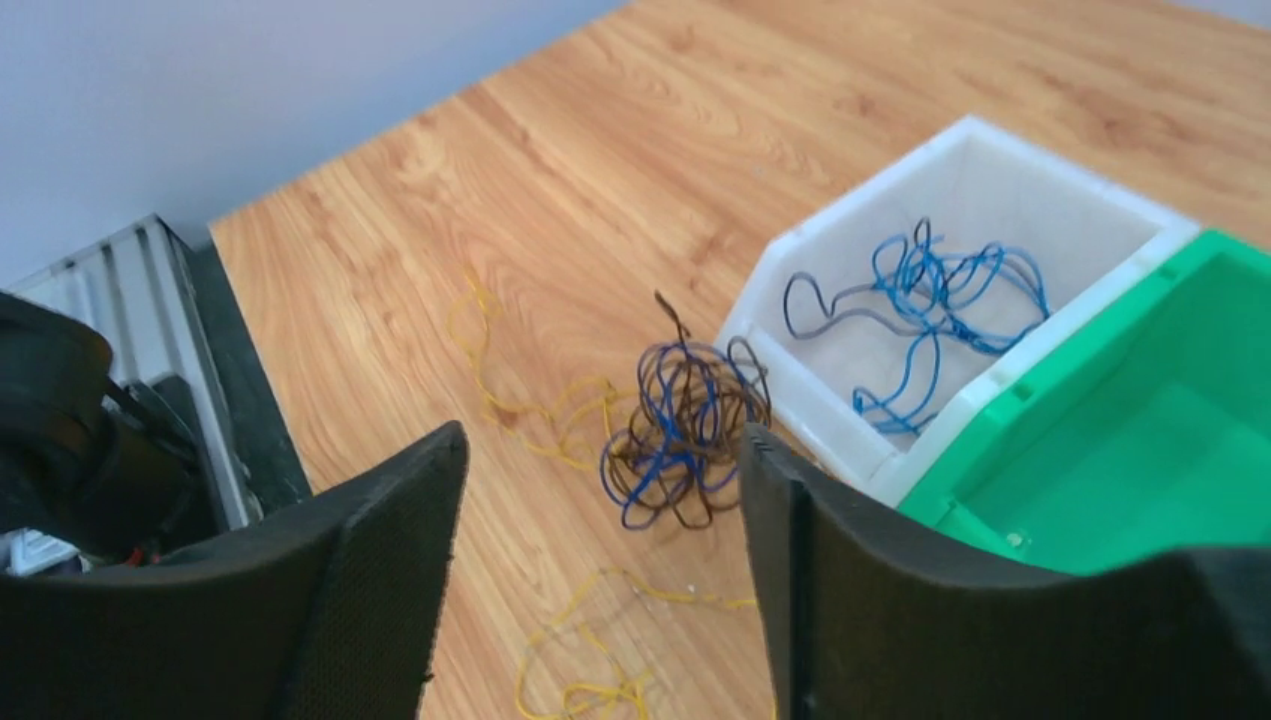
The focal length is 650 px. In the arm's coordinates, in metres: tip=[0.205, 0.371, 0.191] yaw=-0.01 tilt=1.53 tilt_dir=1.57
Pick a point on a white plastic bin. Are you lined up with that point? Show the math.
White plastic bin: at (998, 191)
Going straight down, the gripper lands at: (681, 642)
Error right in the picture ~ 0.183 m
Error up in the picture ~ 0.201 m
Picture right, in the arm's axes = (cos(yaw), sin(yaw)) = (cos(-0.01), sin(-0.01)) = (1.000, -0.010)
Picture up, in the arm's axes = (-sin(yaw), cos(yaw)) = (0.010, 1.000)
Move = error right * picture right + error up * picture up = 0.183 * (1.000, -0.010) + 0.201 * (0.010, 1.000) = (0.185, 0.199) m
Goal = tip + move = (0.205, 0.371) + (0.185, 0.199) = (0.390, 0.570) m
Length of the move = sqrt(0.185**2 + 0.199**2) = 0.272 m
Lined up (within 0.02 m)? 0.272 >= 0.02, so no
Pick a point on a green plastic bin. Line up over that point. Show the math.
Green plastic bin: at (1105, 468)
Going straight down, the gripper lands at: (681, 642)
Error right in the picture ~ 0.201 m
Error up in the picture ~ 0.066 m
Picture right, in the arm's axes = (cos(yaw), sin(yaw)) = (cos(-0.01), sin(-0.01)) = (1.000, -0.010)
Picture up, in the arm's axes = (-sin(yaw), cos(yaw)) = (0.010, 1.000)
Move = error right * picture right + error up * picture up = 0.201 * (1.000, -0.010) + 0.066 * (0.010, 1.000) = (0.202, 0.064) m
Goal = tip + move = (0.205, 0.371) + (0.202, 0.064) = (0.407, 0.435) m
Length of the move = sqrt(0.202**2 + 0.064**2) = 0.212 m
Already lined up (within 0.02 m)? 0.212 >= 0.02, so no
